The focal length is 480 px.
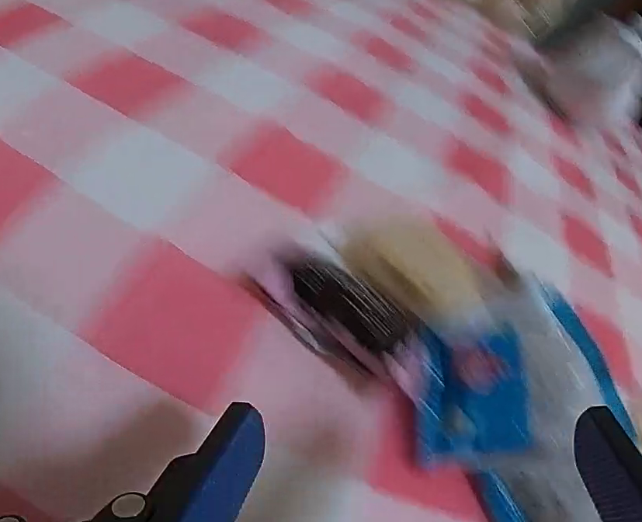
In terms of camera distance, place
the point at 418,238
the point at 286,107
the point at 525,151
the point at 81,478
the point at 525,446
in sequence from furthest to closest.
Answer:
1. the point at 525,151
2. the point at 286,107
3. the point at 418,238
4. the point at 525,446
5. the point at 81,478

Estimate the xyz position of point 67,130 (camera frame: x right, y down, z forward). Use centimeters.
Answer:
(-13.3, -6.6, 21.6)

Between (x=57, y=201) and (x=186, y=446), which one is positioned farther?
(x=57, y=201)

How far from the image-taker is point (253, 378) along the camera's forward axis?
176 mm

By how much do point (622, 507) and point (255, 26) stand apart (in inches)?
15.69

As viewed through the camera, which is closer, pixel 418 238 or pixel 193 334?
pixel 193 334

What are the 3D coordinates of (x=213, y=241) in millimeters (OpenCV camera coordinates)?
(-48, -9, 210)

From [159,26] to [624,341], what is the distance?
41.3 cm

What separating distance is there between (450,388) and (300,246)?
0.314 ft

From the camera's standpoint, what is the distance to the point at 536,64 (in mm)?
702

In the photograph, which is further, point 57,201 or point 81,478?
point 57,201

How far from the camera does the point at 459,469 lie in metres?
0.179

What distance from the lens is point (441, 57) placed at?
495 millimetres

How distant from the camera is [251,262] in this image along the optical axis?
21.1 cm

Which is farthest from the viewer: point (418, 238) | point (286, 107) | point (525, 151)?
point (525, 151)

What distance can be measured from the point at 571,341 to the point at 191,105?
0.241 meters

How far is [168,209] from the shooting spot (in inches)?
8.33

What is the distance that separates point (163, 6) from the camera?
33.1cm

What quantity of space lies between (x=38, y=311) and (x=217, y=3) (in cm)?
31.8

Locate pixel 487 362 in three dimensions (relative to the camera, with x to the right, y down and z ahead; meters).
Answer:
(0.068, 0.042, 0.187)

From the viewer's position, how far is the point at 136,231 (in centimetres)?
19.7

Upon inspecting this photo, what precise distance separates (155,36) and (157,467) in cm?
28.2

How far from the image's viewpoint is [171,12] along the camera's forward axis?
0.330 meters
